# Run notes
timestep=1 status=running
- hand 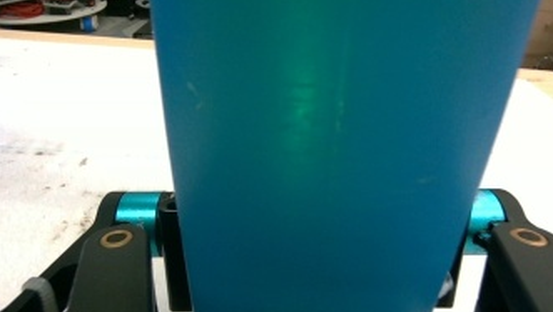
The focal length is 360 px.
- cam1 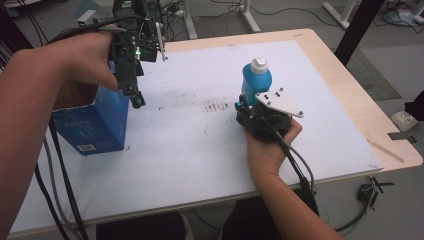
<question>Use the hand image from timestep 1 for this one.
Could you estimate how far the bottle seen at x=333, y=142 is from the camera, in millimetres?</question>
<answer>Roughly 47 mm</answer>
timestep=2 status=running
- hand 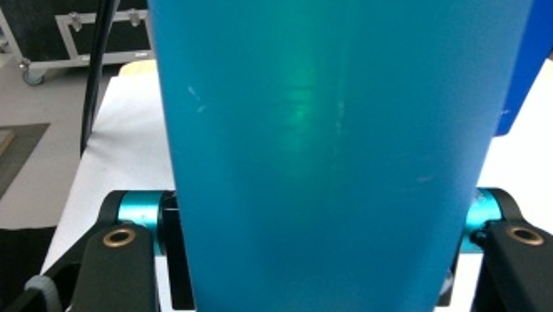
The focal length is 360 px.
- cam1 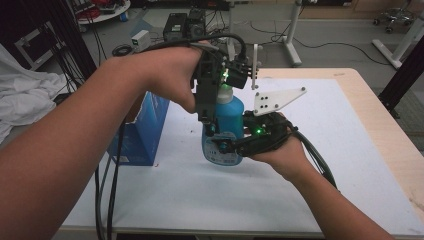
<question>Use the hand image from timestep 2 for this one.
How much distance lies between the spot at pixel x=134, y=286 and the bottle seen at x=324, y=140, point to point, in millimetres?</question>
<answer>Roughly 37 mm</answer>
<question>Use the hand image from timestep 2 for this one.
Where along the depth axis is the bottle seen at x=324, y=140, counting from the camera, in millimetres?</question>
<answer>Roughly 47 mm</answer>
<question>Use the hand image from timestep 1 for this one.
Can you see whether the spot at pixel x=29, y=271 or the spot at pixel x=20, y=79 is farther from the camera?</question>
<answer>The spot at pixel x=20, y=79</answer>
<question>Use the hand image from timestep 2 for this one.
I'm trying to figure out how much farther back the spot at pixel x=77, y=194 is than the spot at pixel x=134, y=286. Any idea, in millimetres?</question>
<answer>Roughly 228 mm</answer>
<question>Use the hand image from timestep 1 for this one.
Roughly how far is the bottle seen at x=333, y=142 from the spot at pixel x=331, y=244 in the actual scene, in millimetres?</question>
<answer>Roughly 17 mm</answer>
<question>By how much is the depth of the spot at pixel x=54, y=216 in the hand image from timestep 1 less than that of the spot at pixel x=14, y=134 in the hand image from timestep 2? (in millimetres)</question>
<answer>1355 mm</answer>
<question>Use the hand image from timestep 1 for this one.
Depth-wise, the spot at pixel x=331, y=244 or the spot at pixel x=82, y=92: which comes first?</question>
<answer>The spot at pixel x=331, y=244</answer>
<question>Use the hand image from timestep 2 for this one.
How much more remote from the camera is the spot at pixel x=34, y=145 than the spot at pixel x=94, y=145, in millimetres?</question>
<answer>Roughly 1137 mm</answer>
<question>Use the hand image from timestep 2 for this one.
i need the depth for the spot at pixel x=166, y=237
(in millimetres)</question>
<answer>Roughly 83 mm</answer>
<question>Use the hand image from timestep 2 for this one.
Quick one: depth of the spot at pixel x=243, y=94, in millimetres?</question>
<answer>Roughly 45 mm</answer>
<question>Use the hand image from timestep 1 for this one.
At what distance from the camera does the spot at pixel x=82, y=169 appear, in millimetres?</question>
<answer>Roughly 219 mm</answer>
